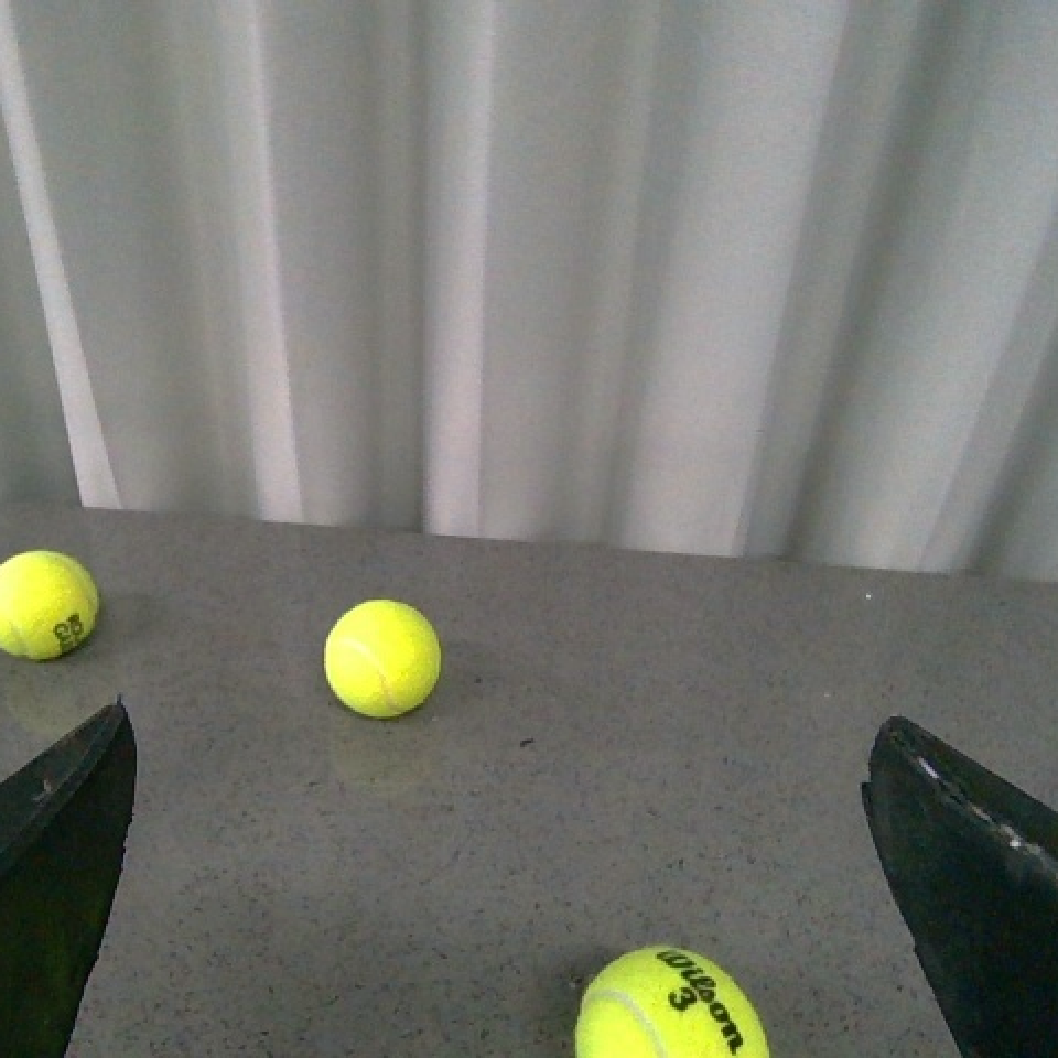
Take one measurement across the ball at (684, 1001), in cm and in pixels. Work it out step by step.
Physical size ≈ 6.0 cm
Endpoints: (580, 1001), (750, 1001)
Apparent size = 750 − 580 = 170 px
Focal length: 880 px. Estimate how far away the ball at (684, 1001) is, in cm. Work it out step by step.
Depth = focal length × physical size ÷ apparent size = 880 × 6.0 ÷ 170 = 31.1 cm
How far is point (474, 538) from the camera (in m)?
0.720
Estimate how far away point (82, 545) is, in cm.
70.4
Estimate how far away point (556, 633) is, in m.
0.606
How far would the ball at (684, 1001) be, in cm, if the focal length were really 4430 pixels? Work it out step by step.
Depth = focal length × physical size ÷ apparent size = 4430 × 6.0 ÷ 170 = 156.4 cm
